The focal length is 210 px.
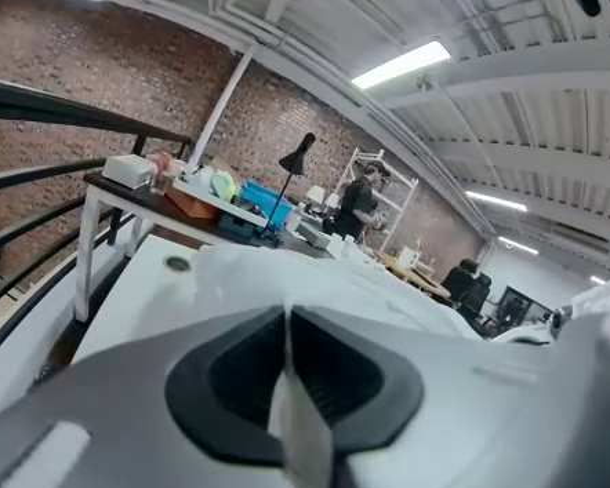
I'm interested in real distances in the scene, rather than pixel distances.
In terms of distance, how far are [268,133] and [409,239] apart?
3.575m

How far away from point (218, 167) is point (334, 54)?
2610 millimetres

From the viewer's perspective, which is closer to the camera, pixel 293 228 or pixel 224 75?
pixel 293 228

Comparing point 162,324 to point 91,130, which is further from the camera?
point 91,130

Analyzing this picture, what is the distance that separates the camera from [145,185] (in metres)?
0.689

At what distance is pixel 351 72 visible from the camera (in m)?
2.436

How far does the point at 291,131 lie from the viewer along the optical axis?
2.683 meters

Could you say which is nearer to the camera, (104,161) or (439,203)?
(104,161)

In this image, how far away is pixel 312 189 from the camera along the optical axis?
2399 millimetres

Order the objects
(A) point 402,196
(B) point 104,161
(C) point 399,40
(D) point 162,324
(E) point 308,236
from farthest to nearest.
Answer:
(A) point 402,196 > (C) point 399,40 > (E) point 308,236 > (B) point 104,161 > (D) point 162,324

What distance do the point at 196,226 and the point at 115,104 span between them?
2813mm

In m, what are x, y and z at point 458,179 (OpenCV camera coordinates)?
(3.659, -1.354, 4.253)

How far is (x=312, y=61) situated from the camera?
2050 mm

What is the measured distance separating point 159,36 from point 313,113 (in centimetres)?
247.4

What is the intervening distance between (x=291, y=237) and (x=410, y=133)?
2.905 m

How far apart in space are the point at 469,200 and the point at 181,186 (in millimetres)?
5472

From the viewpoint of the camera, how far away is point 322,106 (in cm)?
268.9

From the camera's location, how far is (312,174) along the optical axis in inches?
120.27

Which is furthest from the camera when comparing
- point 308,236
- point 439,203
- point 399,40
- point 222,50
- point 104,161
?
point 439,203

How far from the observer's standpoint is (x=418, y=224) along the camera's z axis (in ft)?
14.130

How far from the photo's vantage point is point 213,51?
185.1 centimetres

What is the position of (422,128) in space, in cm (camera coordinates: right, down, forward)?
(215.9, -194.7, 314.1)

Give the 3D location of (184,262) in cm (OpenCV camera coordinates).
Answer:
(-26.8, 5.0, 42.8)
